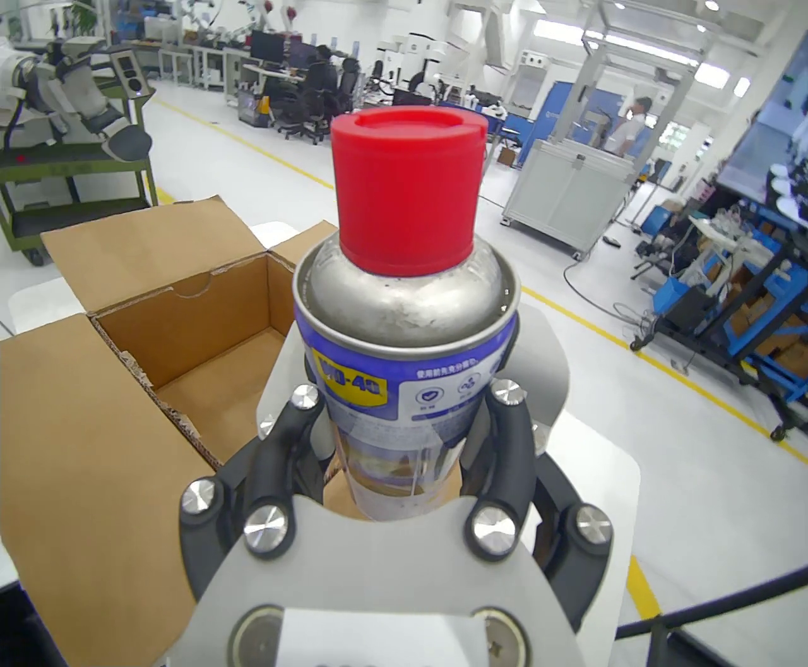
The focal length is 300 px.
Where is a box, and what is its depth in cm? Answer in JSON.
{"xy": [124, 402], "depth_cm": 23.6}
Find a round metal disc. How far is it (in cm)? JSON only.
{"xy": [197, 496], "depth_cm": 7.0}
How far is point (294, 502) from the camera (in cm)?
6.2
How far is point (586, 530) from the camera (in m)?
0.065
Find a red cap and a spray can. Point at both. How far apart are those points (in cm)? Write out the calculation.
Red cap: at (408, 167), depth ≈ 5.8 cm
Spray can: at (405, 304), depth ≈ 7.1 cm
Difference across the image ≈ 2.6 cm
Depth difference = 7.1 − 5.8 = 1.3 cm
Straight-line distance = √(difference across the image² + depth difference²) = √(2.6² + 1.3²) = 2.9 cm
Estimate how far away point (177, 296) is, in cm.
36.3
